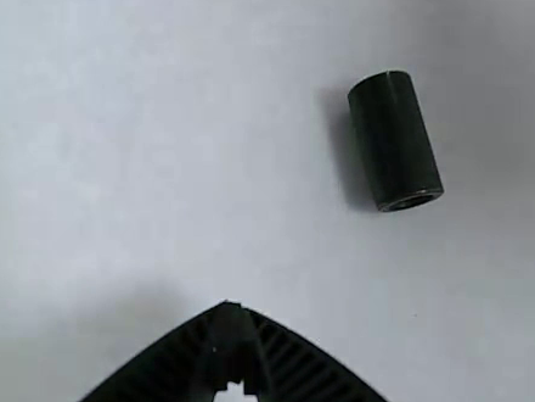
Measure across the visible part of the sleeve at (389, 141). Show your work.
Physical size ≈ 1.8 cm
Edge pixels: (358, 151), (426, 131)
Apparent size = sqrt((426 - 358)^2 + (151 - 131)^2) = 71 px
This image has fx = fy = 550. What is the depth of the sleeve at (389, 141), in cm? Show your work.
Distance from the camera = focal length * physical size / apparent size = 550 * 1.8 / 71 = 13.9 cm
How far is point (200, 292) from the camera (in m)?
0.15
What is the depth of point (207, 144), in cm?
16.2
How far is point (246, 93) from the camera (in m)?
0.16
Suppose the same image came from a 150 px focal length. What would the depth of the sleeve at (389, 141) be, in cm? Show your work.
Distance from the camera = focal length * physical size / apparent size = 150 * 1.8 / 71 = 3.8 cm
